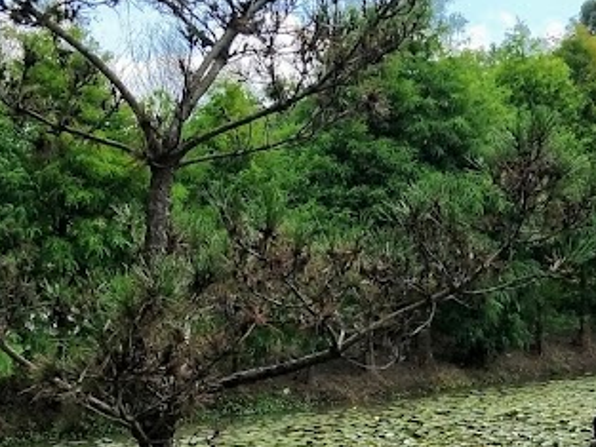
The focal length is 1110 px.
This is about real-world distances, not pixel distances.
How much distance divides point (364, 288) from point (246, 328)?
1.16ft

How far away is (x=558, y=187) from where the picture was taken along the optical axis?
273cm

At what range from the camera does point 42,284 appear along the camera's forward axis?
2661mm

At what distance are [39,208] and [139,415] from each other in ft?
33.7

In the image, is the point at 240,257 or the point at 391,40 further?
the point at 391,40

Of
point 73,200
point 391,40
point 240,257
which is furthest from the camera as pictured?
point 73,200

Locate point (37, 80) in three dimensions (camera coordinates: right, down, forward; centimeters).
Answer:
(-80, -43, 345)

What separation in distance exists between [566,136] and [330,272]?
71 cm

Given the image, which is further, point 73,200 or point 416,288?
point 73,200

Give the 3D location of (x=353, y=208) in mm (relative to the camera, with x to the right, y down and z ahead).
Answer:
(752, -196, 15066)

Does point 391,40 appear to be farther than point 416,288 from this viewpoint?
Yes

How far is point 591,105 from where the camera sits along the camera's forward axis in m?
18.5

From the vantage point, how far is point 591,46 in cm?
1889

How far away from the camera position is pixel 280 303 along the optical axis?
251 cm

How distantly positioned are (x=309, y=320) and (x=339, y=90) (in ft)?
3.02

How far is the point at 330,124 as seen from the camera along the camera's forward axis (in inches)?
130

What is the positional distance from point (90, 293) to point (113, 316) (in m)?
0.16

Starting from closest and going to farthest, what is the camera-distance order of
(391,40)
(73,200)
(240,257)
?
(240,257) < (391,40) < (73,200)

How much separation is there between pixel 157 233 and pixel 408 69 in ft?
40.4

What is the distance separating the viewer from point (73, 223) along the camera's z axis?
12457mm

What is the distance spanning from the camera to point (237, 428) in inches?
486

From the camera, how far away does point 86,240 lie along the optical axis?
1209 cm

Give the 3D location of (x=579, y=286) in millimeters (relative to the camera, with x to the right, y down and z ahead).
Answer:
(4756, 1068, 18624)
